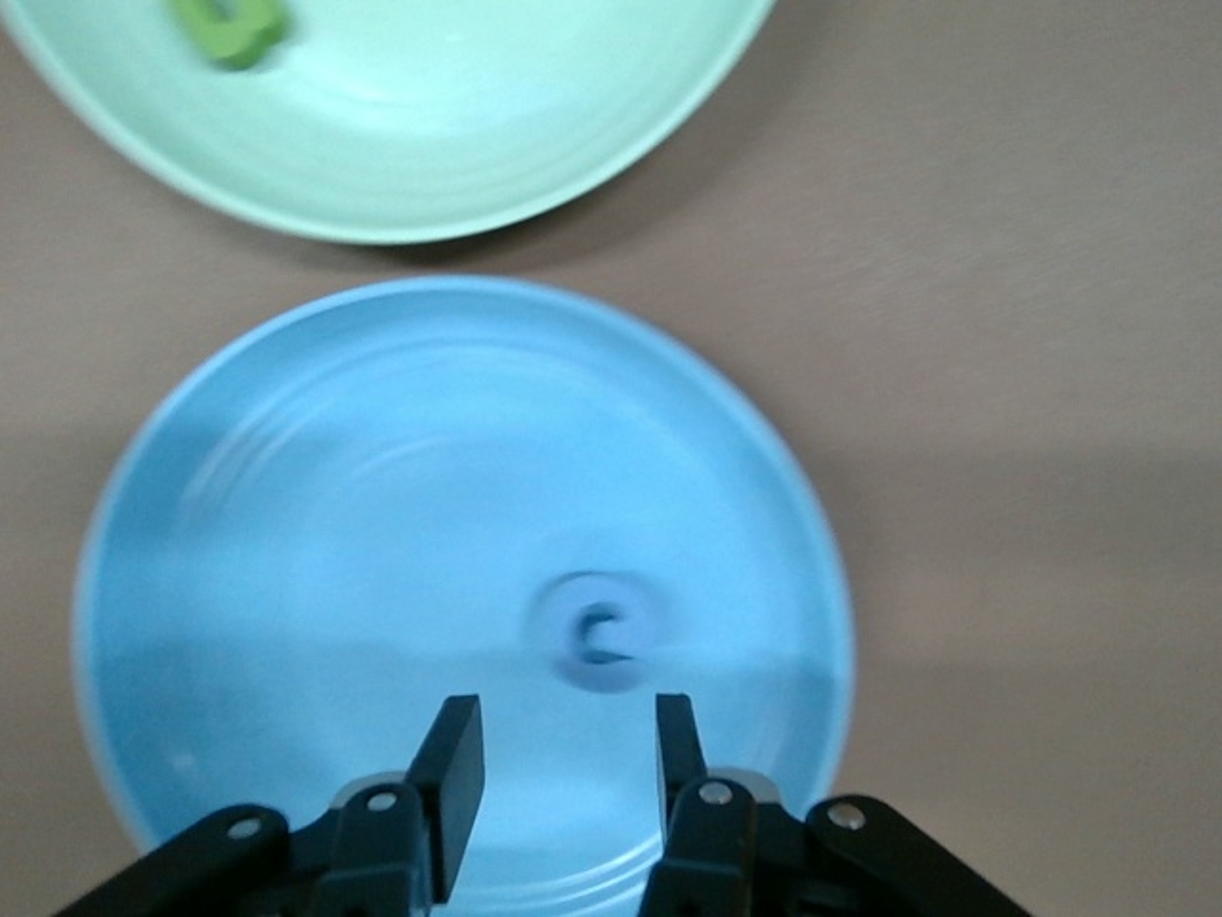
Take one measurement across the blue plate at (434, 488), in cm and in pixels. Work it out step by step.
Physical span ≈ 21.0 cm
Opposite edges: (79, 596), (846, 596)
Span in the image = 846 - 79 = 767 px
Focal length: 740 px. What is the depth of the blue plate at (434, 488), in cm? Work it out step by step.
Distance from the camera = focal length × physical span / span in the image = 740 × 21.0 / 767 = 20.3 cm
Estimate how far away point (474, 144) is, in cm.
19.5
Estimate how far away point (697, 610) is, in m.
0.213
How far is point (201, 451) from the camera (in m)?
0.200
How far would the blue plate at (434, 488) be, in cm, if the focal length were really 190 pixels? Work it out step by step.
Distance from the camera = focal length × physical span / span in the image = 190 × 21.0 / 767 = 5.2 cm
